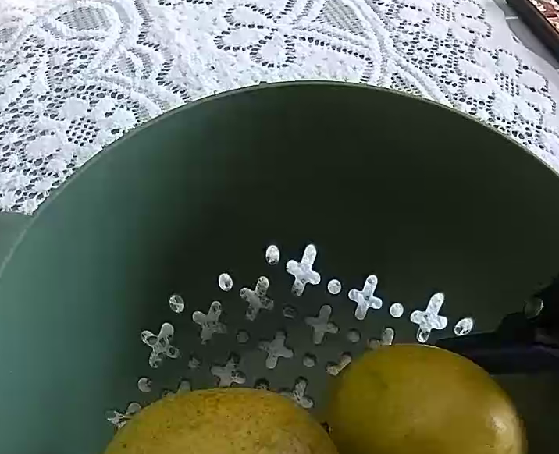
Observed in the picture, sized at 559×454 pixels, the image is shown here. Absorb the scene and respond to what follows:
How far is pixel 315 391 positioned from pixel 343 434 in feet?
0.17

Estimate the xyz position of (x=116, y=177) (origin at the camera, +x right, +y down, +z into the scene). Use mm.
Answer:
(-44, -15, 157)

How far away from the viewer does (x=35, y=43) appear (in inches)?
11.45

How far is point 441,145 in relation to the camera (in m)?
0.18

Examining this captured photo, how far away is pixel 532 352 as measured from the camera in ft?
0.50

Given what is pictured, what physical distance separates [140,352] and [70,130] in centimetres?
12.0

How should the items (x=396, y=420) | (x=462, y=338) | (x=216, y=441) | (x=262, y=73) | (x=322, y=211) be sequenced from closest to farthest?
(x=216, y=441), (x=396, y=420), (x=462, y=338), (x=322, y=211), (x=262, y=73)

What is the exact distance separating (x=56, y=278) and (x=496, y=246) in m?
0.14

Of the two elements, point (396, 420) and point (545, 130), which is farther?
point (545, 130)

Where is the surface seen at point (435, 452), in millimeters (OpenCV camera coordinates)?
(43, 58, 144)

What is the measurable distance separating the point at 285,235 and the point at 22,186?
121 millimetres

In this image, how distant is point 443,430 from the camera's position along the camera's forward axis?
0.480 ft

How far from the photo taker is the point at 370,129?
0.18m

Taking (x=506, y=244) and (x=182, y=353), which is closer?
(x=506, y=244)

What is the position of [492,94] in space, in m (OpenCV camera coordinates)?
(0.118, -0.077, 0.305)

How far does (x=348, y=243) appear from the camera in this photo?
0.22 m

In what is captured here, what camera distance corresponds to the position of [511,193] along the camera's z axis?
180 millimetres

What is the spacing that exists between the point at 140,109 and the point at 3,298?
0.16 m

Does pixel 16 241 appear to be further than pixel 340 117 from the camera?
No

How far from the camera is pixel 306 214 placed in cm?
21.0

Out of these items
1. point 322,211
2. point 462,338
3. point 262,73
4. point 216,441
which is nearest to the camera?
point 216,441

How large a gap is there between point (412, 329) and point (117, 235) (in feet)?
0.40

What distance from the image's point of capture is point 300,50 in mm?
302
